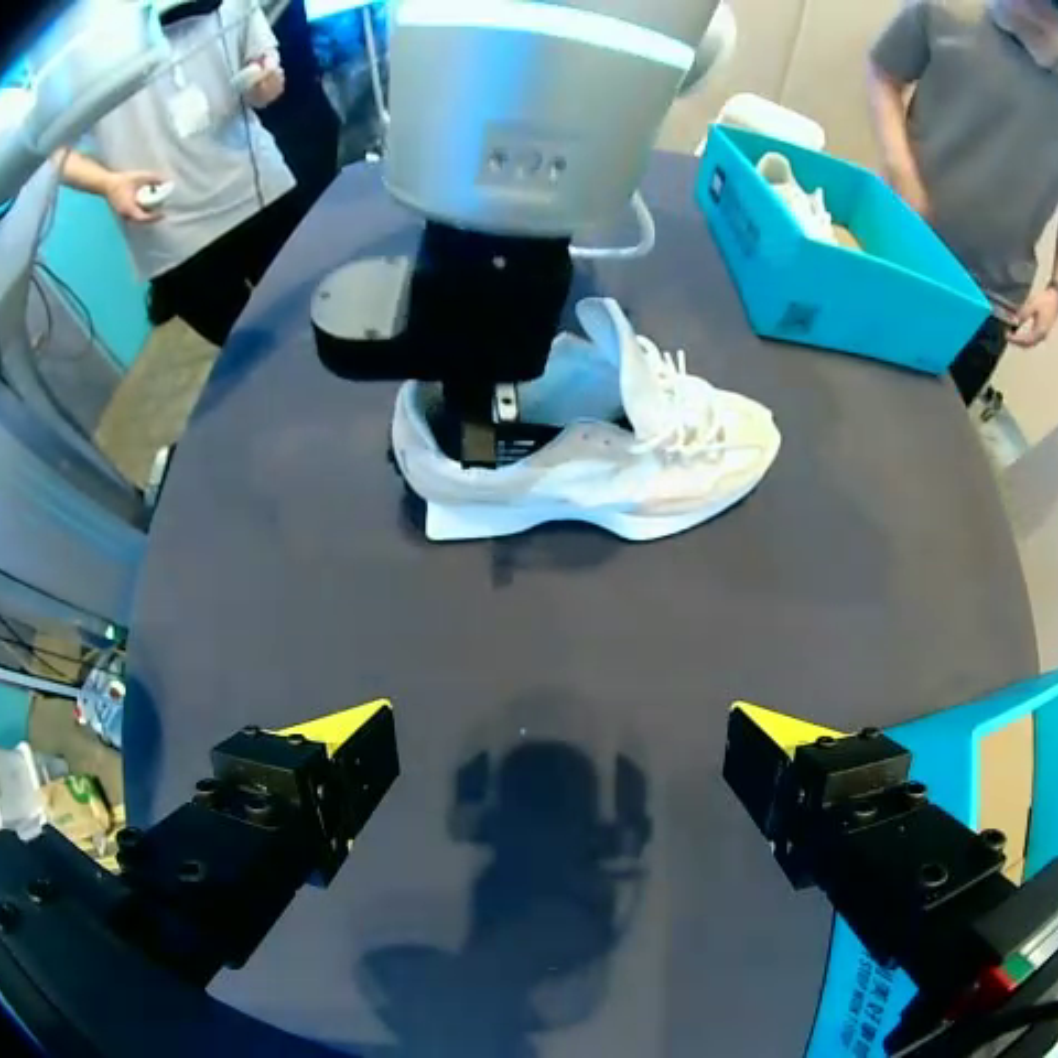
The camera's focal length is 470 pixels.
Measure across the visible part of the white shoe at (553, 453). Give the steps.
Real span ≈ 21.9 cm
Edges: (429, 512), (706, 381)
Span in the image = √((706 − 429)² + (512 − 381)²) = 306 px
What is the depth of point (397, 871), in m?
0.253
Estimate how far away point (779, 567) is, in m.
0.344
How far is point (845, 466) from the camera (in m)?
0.382
